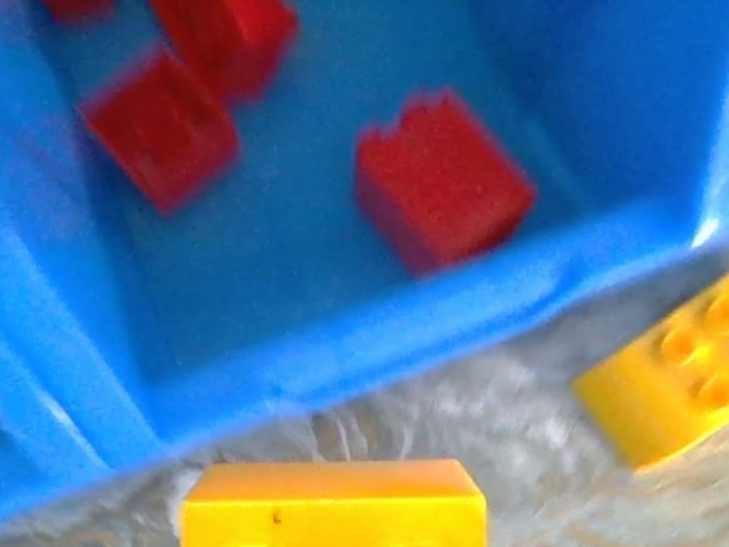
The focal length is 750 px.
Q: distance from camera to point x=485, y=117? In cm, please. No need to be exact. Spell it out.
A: Twenty-four centimetres.
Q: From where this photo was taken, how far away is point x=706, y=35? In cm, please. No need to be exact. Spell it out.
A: Fifteen centimetres.
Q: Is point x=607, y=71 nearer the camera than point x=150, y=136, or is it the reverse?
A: Point x=607, y=71.
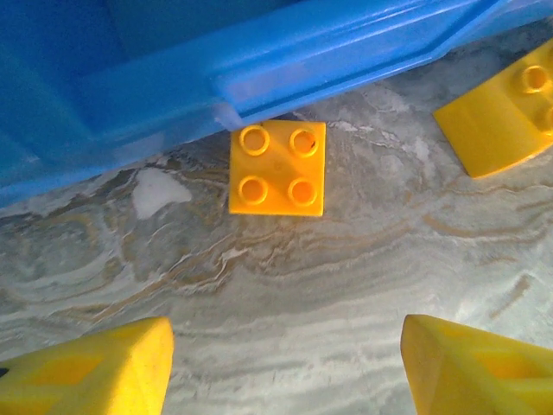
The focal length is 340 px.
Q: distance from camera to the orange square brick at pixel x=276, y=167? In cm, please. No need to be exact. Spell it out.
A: Eleven centimetres.
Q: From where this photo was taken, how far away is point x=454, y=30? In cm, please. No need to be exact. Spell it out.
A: Ten centimetres.
